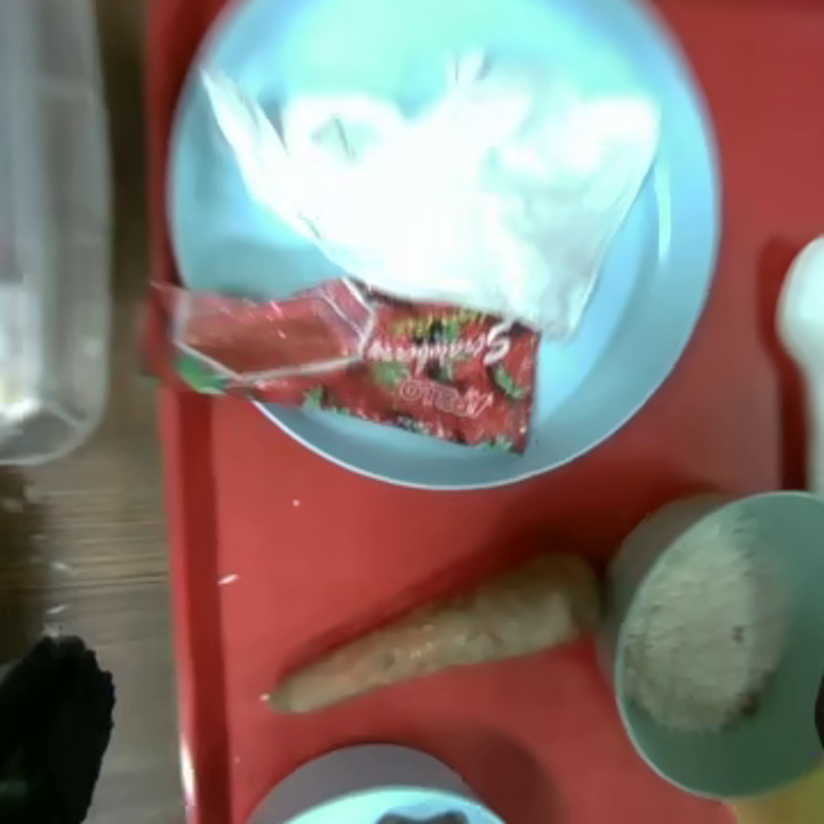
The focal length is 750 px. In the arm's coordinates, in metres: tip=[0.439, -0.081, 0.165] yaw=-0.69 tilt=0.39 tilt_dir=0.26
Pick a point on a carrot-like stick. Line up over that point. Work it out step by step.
Carrot-like stick: at (440, 642)
Where the gripper would land: (348, 447)
Gap right in the picture ≈ 0.031 m
Gap up in the picture ≈ -0.069 m
Picture right, in the arm's axes = (cos(yaw), sin(yaw)) = (cos(-0.69), sin(-0.69)) = (0.771, -0.637)
Picture up, in the arm's axes = (-sin(yaw), cos(yaw)) = (0.637, 0.771)
Move = gap right · picture right + gap up · picture up = 0.031 · (0.771, -0.637) + (-0.069) · (0.637, 0.771) = (-0.020, -0.073) m
Goal = tip + move = (0.439, -0.081) + (-0.020, -0.073) = (0.419, -0.154) m
Length of the move = √((-0.020)² + (-0.073)²) = 0.076 m
Already lined up (within 0.02 m)? 0.076 ≥ 0.02, so no
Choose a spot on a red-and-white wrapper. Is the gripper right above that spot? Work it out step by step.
Red-and-white wrapper: at (371, 362)
Where the gripper would land: (348, 447)
Gap right in the picture ≈ 0.008 m
Gap up in the picture ≈ 0.028 m
Picture right, in the arm's axes = (cos(yaw), sin(yaw)) = (cos(-0.69), sin(-0.69)) = (0.771, -0.637)
Picture up, in the arm's axes = (-sin(yaw), cos(yaw)) = (0.637, 0.771)
Move = gap right · picture right + gap up · picture up = 0.008 · (0.771, -0.637) + 0.028 · (0.637, 0.771) = (0.024, 0.016) m
Goal = tip + move = (0.439, -0.081) + (0.024, 0.016) = (0.463, -0.065) m
Length of the move = √(0.024² + 0.016²) = 0.029 m
Lined up (within 0.02 m)? 0.029 ≥ 0.02, so no
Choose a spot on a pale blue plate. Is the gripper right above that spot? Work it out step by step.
Pale blue plate: at (646, 298)
Where the gripper would land: (348, 447)
Gap right in the picture ≈ 0.112 m
Gap up in the picture ≈ 0.052 m
Picture right, in the arm's axes = (cos(yaw), sin(yaw)) = (cos(-0.69), sin(-0.69)) = (0.771, -0.637)
Picture up, in the arm's axes = (-sin(yaw), cos(yaw)) = (0.637, 0.771)
Move = gap right · picture right + gap up · picture up = 0.112 · (0.771, -0.637) + 0.052 · (0.637, 0.771) = (0.119, -0.031) m
Goal = tip + move = (0.439, -0.081) + (0.119, -0.031) = (0.558, -0.112) m
Length of the move = √(0.119² + (-0.031)²) = 0.123 m
Lined up (within 0.02 m)? 0.123 ≥ 0.02, so no
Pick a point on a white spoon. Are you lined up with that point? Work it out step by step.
White spoon: at (818, 344)
Where the gripper would land: (348, 447)
Gap right in the picture ≈ 0.188 m
Gap up in the picture ≈ 0.035 m
Picture right, in the arm's axes = (cos(yaw), sin(yaw)) = (cos(-0.69), sin(-0.69)) = (0.771, -0.637)
Picture up, in the arm's axes = (-sin(yaw), cos(yaw)) = (0.637, 0.771)
Move = gap right · picture right + gap up · picture up = 0.188 · (0.771, -0.637) + 0.035 · (0.637, 0.771) = (0.167, -0.093) m
Goal = tip + move = (0.439, -0.081) + (0.167, -0.093) = (0.606, -0.174) m
Length of the move = √(0.167² + (-0.093)²) = 0.191 m
Lined up (within 0.02 m)? 0.191 ≥ 0.02, so no
